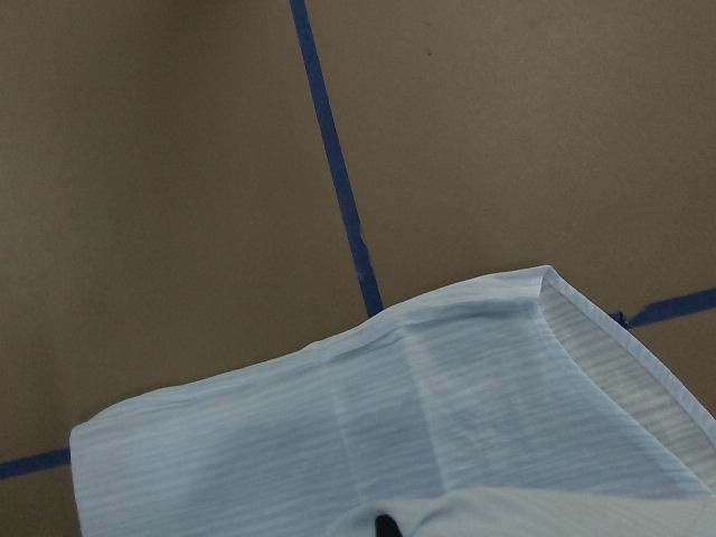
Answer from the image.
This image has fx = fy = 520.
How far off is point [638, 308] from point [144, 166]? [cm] 31.3 centimeters
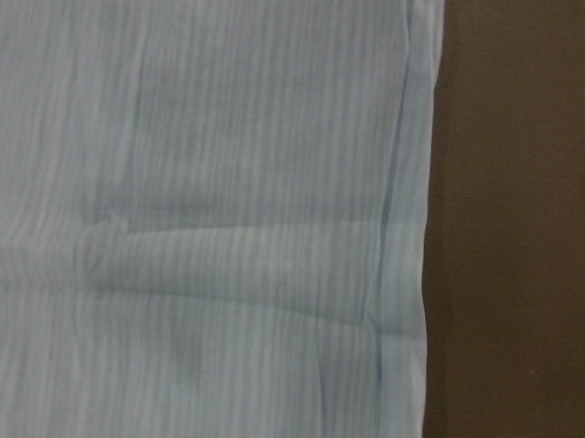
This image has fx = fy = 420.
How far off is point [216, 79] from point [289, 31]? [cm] 3.9 centimeters
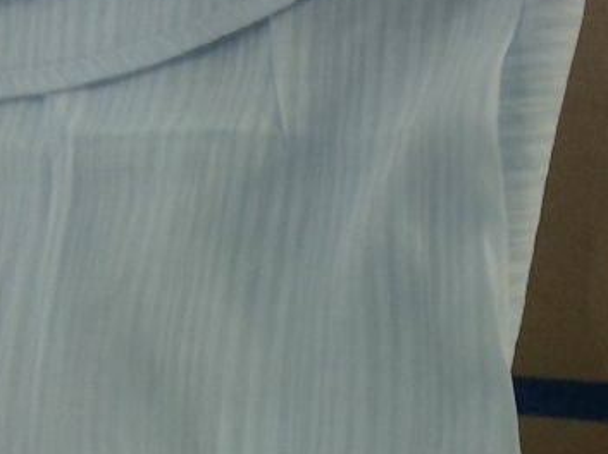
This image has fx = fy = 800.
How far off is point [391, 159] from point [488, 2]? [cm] 4.6 centimeters
